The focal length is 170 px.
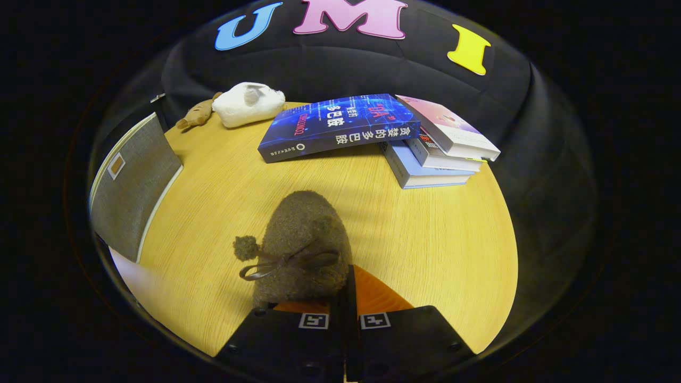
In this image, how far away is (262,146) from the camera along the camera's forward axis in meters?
0.259

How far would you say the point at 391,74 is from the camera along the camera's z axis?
0.418m

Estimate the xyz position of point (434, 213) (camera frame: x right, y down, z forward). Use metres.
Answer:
(0.138, 0.026, 0.246)

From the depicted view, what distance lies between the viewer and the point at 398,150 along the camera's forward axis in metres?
0.283

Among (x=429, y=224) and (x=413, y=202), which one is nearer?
(x=429, y=224)

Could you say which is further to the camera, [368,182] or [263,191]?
[368,182]

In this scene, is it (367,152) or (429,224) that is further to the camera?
(367,152)

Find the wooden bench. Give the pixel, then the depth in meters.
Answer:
(425, 239), 0.216 meters

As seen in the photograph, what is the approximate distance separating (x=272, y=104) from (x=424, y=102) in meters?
0.388

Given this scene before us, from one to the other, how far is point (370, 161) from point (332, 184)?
9.6 cm

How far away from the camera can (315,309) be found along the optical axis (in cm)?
8.0

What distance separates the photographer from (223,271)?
164 mm

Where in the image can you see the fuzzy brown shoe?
(302,239)

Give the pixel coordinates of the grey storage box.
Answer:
[132, 186]

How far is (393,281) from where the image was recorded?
17.7 cm

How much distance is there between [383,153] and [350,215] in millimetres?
172

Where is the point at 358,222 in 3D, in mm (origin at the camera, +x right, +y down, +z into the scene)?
(17, 36, 228)

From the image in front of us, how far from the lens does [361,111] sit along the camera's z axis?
27.9 cm

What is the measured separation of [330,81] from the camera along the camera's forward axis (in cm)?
47.4

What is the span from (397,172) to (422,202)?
0.071 m
